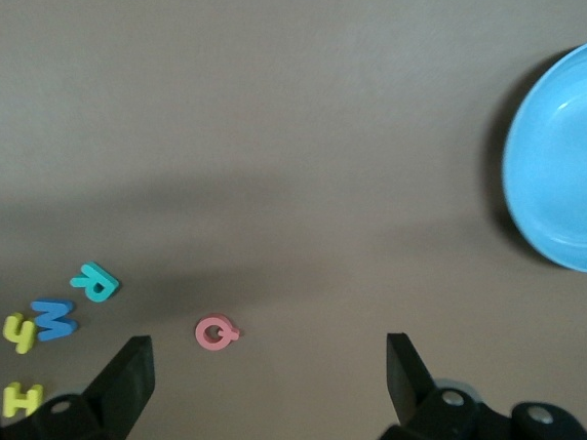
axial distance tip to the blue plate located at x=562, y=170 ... 183 millimetres
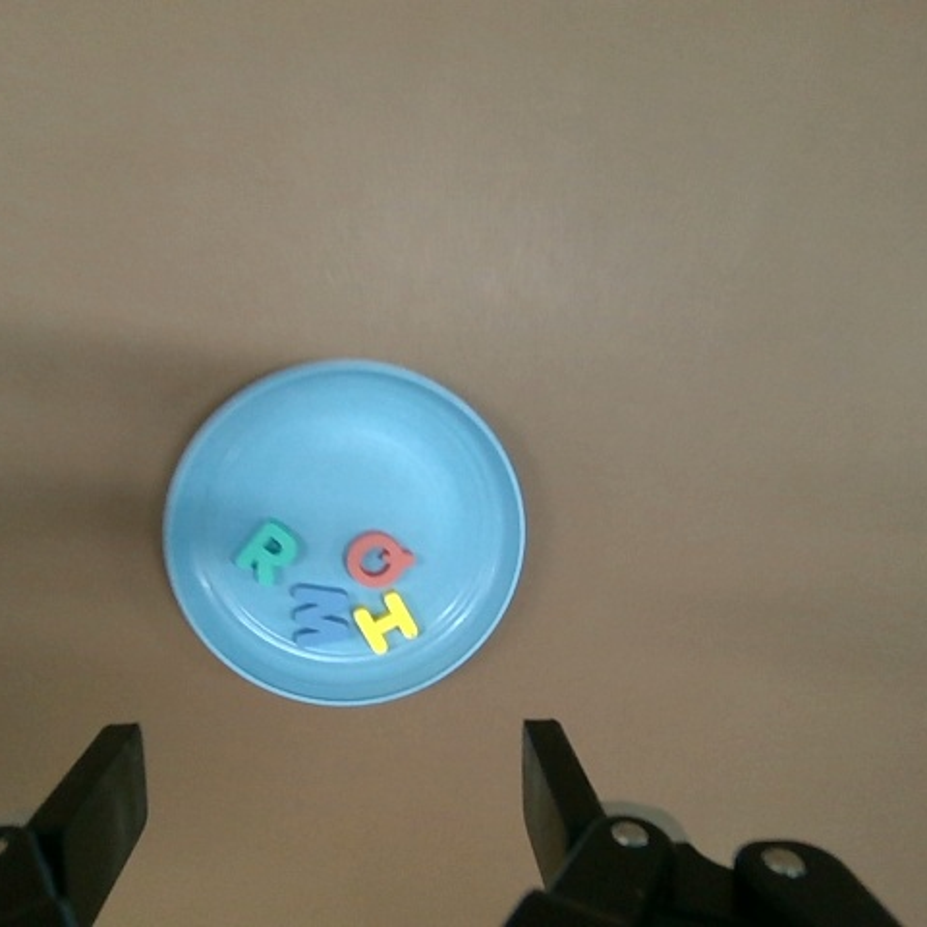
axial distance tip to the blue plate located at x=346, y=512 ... 269 millimetres
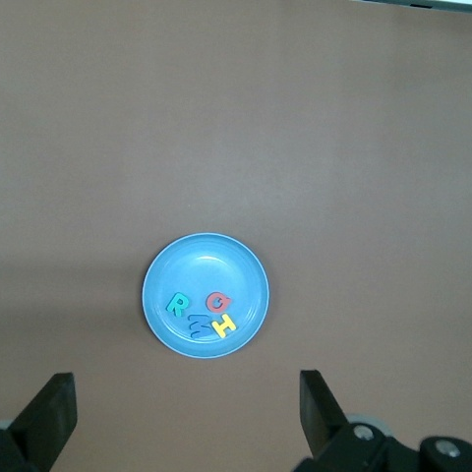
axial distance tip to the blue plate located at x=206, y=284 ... 442 millimetres
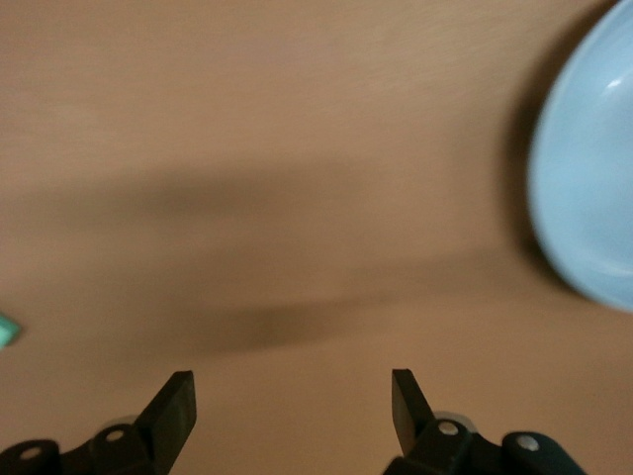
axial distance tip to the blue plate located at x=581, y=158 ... 73 millimetres
